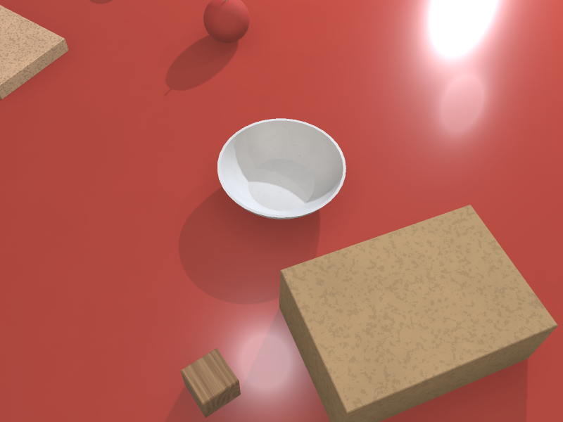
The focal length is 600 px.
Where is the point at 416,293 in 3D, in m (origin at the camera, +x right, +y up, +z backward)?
(0.115, -0.070, -0.512)

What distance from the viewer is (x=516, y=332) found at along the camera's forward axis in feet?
1.617

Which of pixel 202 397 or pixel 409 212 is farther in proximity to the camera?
pixel 409 212

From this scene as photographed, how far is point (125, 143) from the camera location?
701 millimetres

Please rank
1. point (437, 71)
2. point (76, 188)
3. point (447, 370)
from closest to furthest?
1. point (447, 370)
2. point (76, 188)
3. point (437, 71)

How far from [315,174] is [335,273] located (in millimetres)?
177

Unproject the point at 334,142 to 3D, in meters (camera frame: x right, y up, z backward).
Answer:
(0.058, 0.075, -0.658)

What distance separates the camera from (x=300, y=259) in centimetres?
61.4

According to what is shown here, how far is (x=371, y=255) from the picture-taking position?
533 millimetres

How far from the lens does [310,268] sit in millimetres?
525

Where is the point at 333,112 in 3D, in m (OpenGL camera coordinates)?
(0.063, 0.120, -0.736)

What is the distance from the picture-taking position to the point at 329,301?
506 mm

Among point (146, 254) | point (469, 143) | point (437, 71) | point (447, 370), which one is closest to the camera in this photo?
point (447, 370)

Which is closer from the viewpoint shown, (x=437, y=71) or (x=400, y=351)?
(x=400, y=351)

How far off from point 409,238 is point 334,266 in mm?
76

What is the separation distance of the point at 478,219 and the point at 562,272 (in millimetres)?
127

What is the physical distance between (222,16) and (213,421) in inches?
19.39

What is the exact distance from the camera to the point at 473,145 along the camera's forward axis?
2.323ft

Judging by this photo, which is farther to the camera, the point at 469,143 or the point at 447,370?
the point at 469,143

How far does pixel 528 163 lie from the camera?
694mm

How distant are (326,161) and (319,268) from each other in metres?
0.177

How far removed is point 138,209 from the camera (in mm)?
647

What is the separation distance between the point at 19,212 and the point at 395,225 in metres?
0.399
